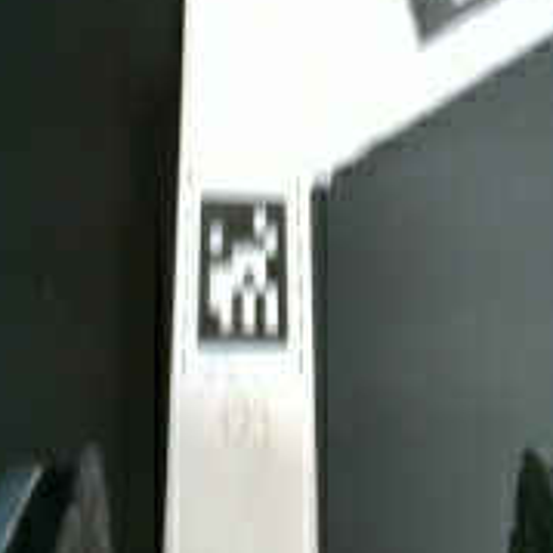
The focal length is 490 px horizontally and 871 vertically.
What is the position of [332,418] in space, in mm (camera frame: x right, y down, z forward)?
(15, 21, 129)

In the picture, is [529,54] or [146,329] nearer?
[146,329]

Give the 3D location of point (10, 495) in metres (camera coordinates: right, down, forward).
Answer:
(-0.040, 0.019, 0.076)

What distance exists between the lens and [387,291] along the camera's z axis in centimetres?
13.7

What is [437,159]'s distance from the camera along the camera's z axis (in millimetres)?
144

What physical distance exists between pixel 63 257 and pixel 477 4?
13.1 centimetres

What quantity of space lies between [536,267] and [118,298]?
11.8 centimetres

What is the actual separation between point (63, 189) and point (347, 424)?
0.277 ft

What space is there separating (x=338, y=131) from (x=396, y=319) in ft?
0.12

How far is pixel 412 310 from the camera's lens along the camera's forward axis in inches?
5.38

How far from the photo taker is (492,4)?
0.505 feet

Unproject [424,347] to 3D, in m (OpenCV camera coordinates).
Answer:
(0.041, 0.011, 0.135)

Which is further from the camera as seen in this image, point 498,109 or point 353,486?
point 498,109

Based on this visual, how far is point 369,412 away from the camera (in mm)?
131

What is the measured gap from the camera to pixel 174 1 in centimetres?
14.4

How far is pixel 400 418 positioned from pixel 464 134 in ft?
0.18

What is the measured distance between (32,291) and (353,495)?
88 millimetres

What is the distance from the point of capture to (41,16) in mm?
140

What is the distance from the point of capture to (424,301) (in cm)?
13.7

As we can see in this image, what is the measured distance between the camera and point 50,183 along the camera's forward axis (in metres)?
0.13
